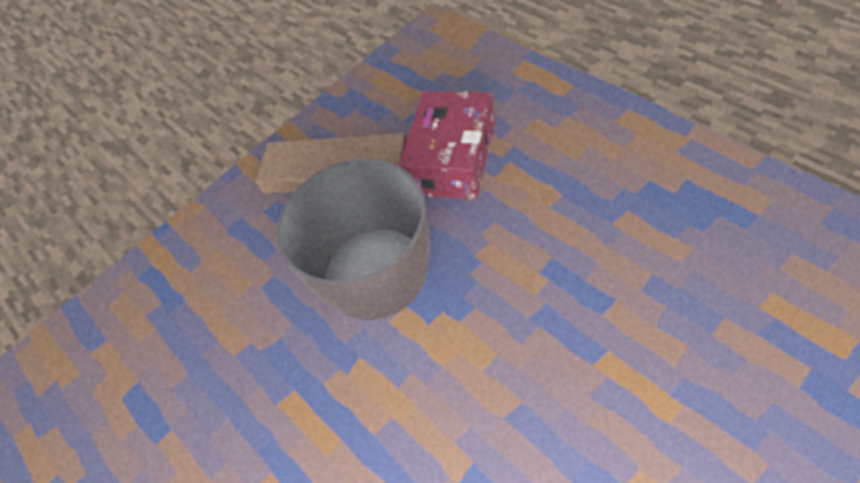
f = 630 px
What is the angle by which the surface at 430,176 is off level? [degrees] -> Around 89 deg.
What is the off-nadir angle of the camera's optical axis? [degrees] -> Around 35 deg.
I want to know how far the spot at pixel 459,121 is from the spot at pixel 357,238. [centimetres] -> Around 16.1 cm.
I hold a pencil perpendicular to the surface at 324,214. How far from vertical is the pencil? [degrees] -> Around 81 deg.
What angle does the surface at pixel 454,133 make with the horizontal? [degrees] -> Around 0 deg.
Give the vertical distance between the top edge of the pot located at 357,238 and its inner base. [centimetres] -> Around 9.3 cm.
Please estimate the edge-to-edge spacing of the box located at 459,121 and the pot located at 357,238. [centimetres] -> Around 3.8 cm.
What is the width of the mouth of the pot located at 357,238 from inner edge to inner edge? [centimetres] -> Around 13.0 cm.
